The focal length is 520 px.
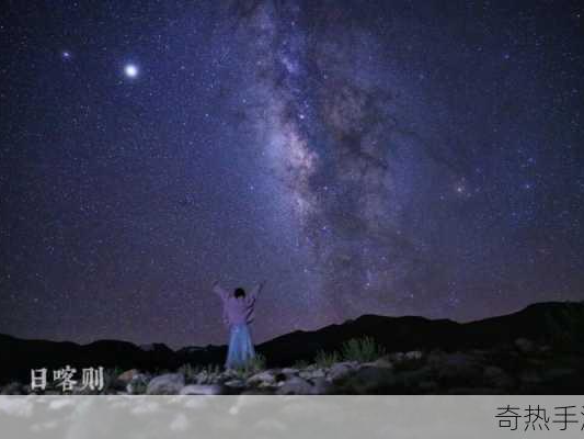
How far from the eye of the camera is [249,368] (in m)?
10.6

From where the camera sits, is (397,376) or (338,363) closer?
(397,376)

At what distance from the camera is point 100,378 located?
10.3 m

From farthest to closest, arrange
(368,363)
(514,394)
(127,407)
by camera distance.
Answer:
(368,363)
(127,407)
(514,394)

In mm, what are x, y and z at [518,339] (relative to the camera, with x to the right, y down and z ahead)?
(3872, 2048, 8838)

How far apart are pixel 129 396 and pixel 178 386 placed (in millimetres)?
916

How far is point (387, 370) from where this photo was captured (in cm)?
707

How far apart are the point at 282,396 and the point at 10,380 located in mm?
16880

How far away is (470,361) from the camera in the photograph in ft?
23.2

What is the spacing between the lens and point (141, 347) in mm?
26502

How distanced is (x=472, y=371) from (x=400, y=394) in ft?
3.58

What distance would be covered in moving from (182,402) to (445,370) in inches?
140

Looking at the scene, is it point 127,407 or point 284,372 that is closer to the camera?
point 127,407

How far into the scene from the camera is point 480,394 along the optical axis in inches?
227

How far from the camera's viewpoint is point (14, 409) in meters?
8.35

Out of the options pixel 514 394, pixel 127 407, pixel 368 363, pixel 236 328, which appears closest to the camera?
pixel 514 394

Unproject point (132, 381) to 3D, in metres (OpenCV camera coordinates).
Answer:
(-2.99, 3.02, 9.83)

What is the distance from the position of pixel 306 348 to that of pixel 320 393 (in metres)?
21.4

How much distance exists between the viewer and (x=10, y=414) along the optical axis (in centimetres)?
825

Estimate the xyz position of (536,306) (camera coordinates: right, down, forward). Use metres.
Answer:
(12.66, 4.51, 26.80)

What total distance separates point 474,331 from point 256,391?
68.1ft

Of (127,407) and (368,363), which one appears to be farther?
(368,363)

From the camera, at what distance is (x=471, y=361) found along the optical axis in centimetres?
708
